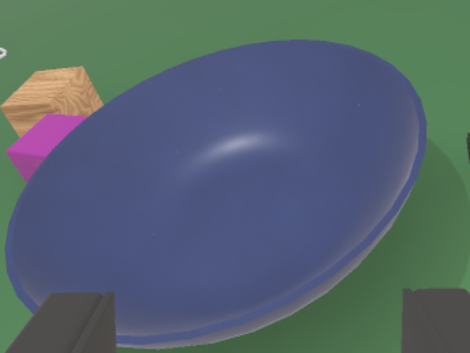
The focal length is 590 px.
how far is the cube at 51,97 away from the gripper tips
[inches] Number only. 11.0
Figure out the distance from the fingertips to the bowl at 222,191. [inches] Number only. 7.0
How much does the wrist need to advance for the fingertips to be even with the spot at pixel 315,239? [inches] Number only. 5.0
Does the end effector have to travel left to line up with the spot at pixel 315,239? No.
